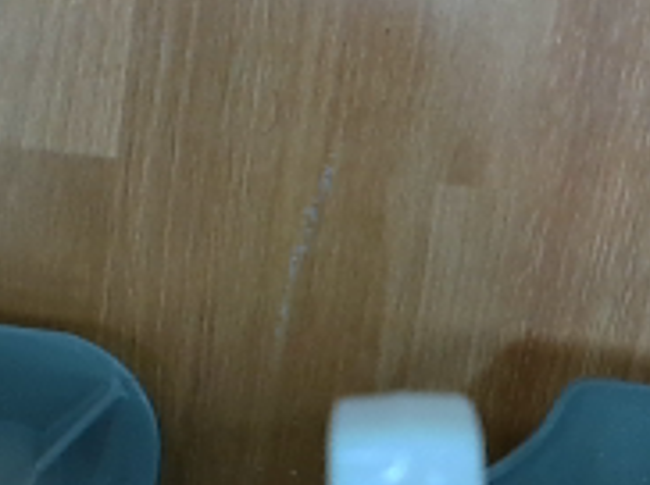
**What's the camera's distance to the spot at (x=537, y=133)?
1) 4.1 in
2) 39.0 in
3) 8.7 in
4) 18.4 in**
3)

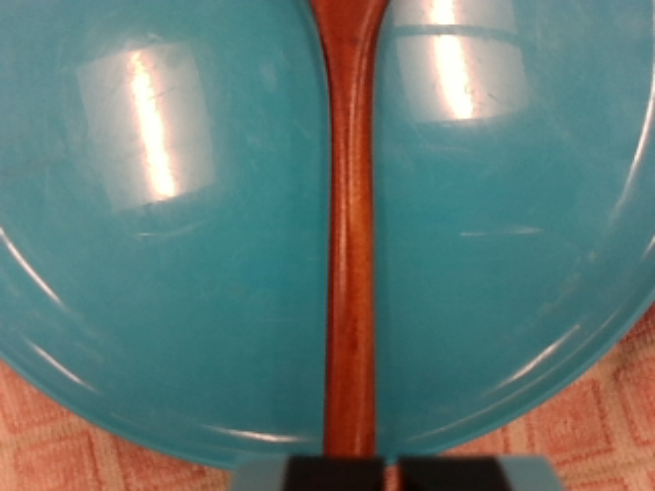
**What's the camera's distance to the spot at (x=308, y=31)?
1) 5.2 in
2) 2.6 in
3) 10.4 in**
1)

